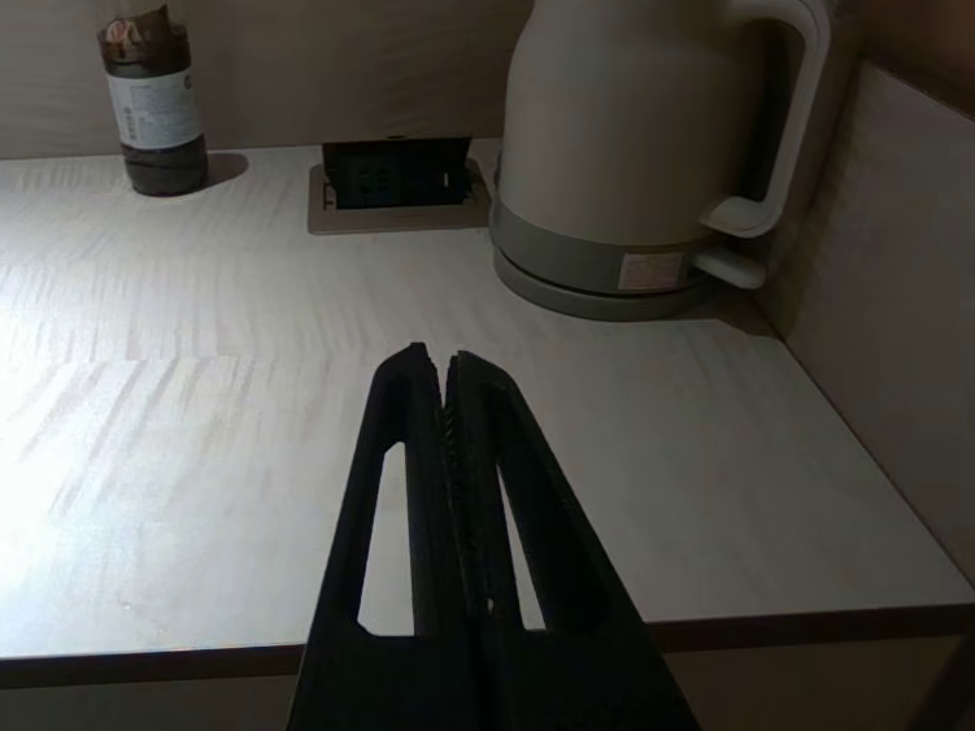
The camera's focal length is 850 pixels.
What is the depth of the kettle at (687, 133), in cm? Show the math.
True size ≈ 16.5 cm
Opposite edges: (506, 110), (821, 150)
Size in the image = √((821 − 506)² + (150 − 110)²) = 318 px
Depth = focal length × true size ÷ size in the image = 850 × 16.5 ÷ 318 = 44.1 cm
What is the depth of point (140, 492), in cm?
38.7
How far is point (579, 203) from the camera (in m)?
0.456
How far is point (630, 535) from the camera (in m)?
0.361
